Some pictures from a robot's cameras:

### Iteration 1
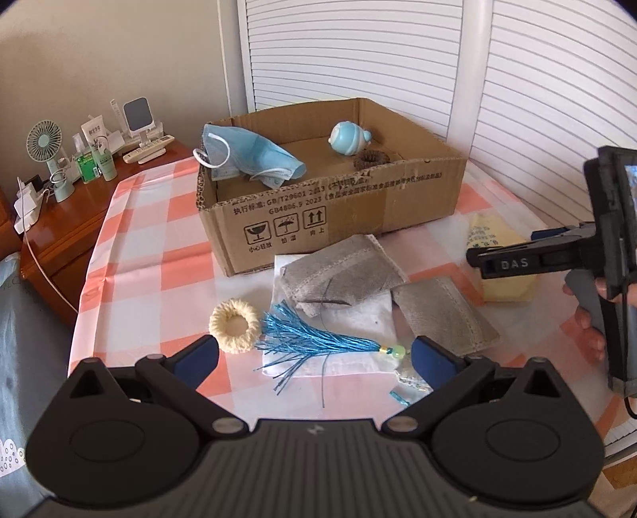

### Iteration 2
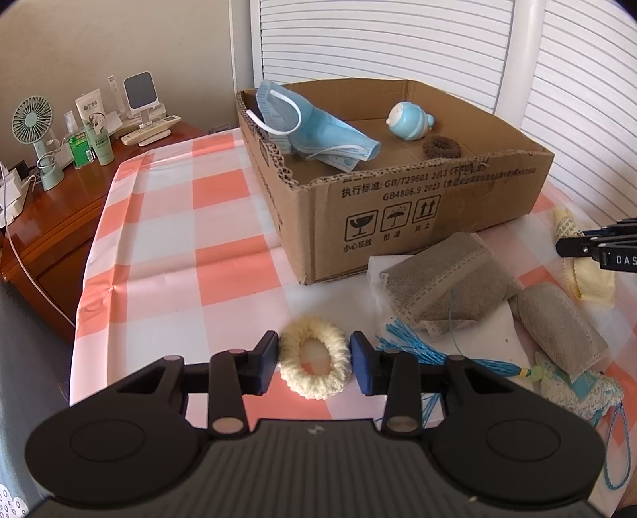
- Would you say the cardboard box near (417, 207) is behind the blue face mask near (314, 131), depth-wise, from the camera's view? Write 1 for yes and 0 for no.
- 0
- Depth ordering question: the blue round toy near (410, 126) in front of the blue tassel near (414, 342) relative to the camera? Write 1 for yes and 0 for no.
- 0
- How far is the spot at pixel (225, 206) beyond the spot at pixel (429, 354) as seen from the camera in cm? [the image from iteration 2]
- 10.6cm.
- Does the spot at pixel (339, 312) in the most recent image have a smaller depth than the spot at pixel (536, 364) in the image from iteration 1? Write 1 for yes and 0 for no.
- 0
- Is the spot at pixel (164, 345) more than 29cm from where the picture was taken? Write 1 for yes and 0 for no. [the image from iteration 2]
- 0
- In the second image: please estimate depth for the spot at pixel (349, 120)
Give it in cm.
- 37.6cm.
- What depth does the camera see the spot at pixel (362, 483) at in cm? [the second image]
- 4.3cm.
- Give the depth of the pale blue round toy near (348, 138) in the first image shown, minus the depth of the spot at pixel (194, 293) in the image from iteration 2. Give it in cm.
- 16.7cm.
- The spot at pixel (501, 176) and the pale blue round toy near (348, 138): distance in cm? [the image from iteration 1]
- 29.2cm.
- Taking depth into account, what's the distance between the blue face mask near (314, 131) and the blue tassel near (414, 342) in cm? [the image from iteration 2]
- 21.5cm.
